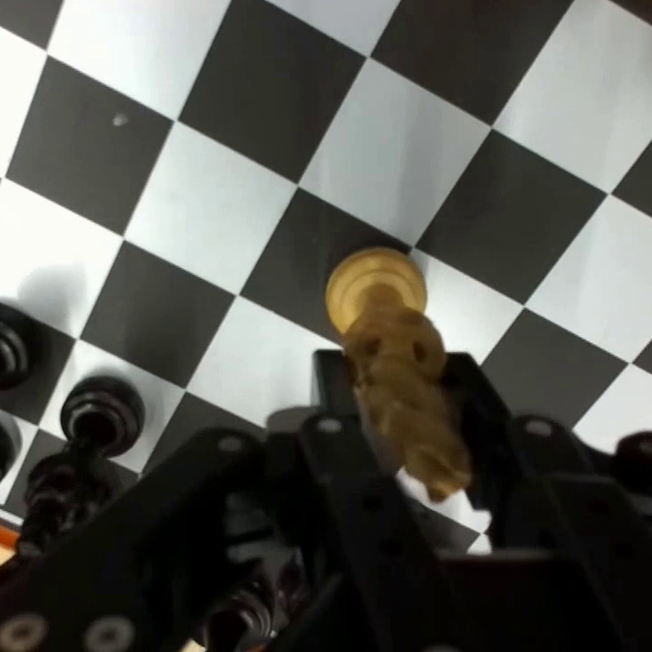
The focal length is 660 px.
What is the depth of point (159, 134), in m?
0.190
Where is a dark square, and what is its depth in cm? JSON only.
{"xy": [277, 73], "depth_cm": 18.1}
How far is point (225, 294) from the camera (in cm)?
20.8
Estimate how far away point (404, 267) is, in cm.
19.0
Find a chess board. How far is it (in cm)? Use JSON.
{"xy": [119, 166], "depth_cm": 19.5}
